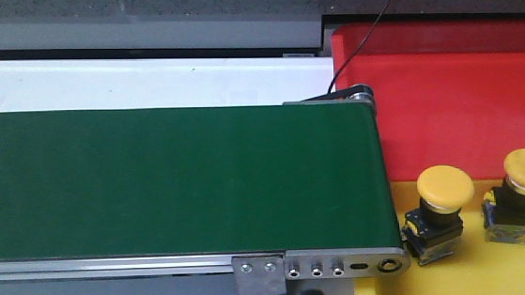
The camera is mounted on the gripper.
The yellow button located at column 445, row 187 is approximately 4 cm in width.
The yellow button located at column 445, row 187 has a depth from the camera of 31 cm.
